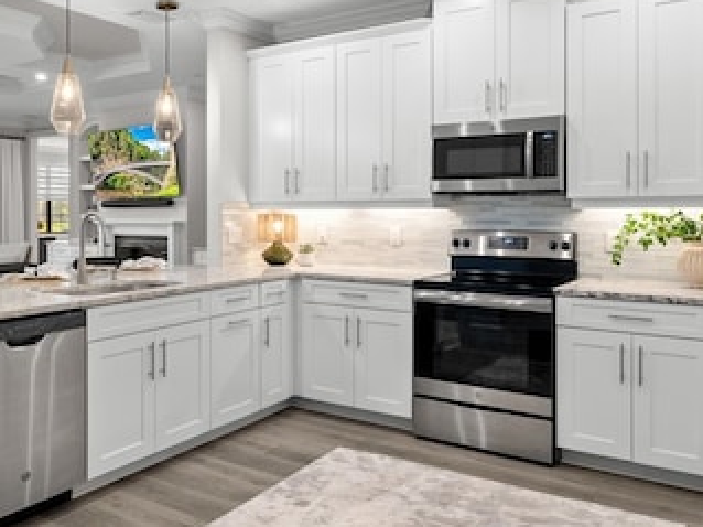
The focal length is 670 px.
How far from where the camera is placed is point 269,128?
489 cm

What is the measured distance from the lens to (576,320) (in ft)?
12.2

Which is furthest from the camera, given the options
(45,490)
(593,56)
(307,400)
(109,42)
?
(109,42)

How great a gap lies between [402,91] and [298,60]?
85cm

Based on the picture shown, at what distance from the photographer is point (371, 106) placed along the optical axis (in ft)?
14.8

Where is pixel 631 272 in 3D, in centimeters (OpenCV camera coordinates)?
(161, 3, 421)

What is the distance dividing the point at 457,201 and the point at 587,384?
4.50 feet

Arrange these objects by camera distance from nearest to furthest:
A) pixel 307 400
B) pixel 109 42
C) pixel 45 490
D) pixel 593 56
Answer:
pixel 45 490
pixel 593 56
pixel 307 400
pixel 109 42

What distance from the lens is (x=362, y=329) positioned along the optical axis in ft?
14.1

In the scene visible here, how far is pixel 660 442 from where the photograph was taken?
3560 mm

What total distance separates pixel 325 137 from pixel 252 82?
784mm

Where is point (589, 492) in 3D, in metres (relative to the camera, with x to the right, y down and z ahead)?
(1.10, 1.07, 3.46)

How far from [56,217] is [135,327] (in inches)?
347

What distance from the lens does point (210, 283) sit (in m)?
3.76

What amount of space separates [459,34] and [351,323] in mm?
1918

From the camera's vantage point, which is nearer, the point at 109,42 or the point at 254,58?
the point at 254,58

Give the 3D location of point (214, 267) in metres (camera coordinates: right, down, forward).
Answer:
(-0.97, 0.03, 4.60)

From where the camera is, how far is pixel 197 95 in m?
7.23

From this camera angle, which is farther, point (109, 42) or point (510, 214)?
point (109, 42)

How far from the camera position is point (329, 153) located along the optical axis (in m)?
4.68

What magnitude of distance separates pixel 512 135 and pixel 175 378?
7.78 ft

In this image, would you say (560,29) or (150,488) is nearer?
(150,488)

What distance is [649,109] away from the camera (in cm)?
371
